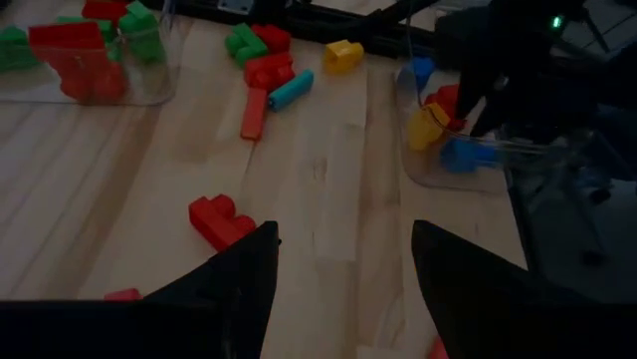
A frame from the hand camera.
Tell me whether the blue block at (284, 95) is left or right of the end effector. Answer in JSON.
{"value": "left"}
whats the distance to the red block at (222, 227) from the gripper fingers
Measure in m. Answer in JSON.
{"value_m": 0.219}
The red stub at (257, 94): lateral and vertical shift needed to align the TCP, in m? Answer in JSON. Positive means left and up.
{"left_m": 0.094, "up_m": 0.020}
